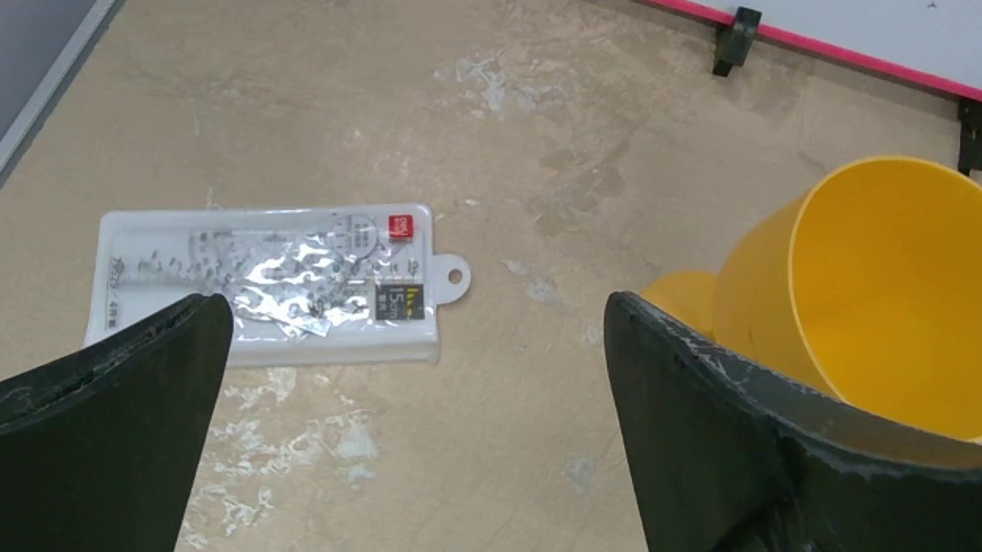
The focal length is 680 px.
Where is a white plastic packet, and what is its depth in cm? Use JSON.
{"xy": [269, 283], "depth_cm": 34.7}
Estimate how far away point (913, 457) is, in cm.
6.1
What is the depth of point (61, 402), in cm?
8.4
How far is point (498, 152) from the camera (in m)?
0.379
